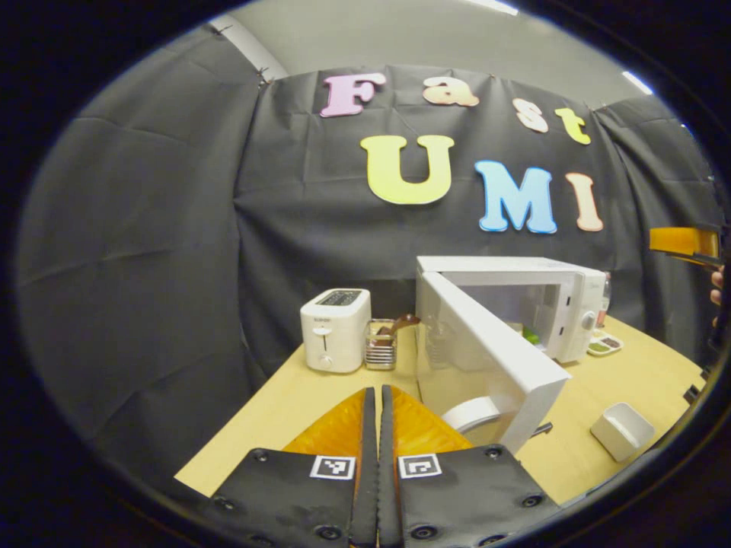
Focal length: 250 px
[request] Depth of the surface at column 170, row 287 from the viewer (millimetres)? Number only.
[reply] 550
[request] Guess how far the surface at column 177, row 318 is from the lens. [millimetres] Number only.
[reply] 564
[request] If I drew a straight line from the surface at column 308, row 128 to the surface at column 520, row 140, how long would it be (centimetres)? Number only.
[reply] 91.7
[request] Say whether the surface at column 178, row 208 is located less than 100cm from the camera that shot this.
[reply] yep
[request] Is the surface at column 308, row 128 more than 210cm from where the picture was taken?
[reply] nope
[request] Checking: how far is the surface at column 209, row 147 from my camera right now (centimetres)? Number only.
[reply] 63.8
